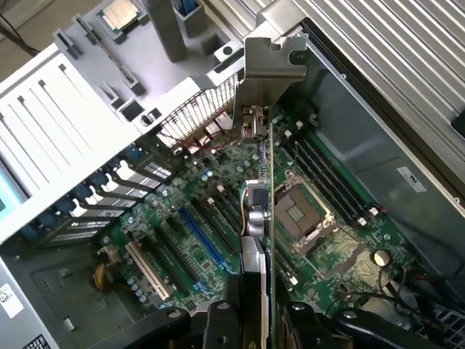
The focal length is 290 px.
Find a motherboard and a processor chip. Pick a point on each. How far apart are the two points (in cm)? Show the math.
Motherboard: at (339, 247), depth ≈ 37.1 cm
Processor chip: at (296, 212), depth ≈ 37.9 cm
Gap across the image ≈ 7.1 cm
Depth gap = 37.9 − 37.1 = 0.8 cm
Total distance = √(gap across the image² + depth gap²) = √(7.1² + 0.8²) = 7.1 cm
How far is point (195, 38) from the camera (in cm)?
43.4
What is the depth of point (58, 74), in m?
0.445
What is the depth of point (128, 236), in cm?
38.5
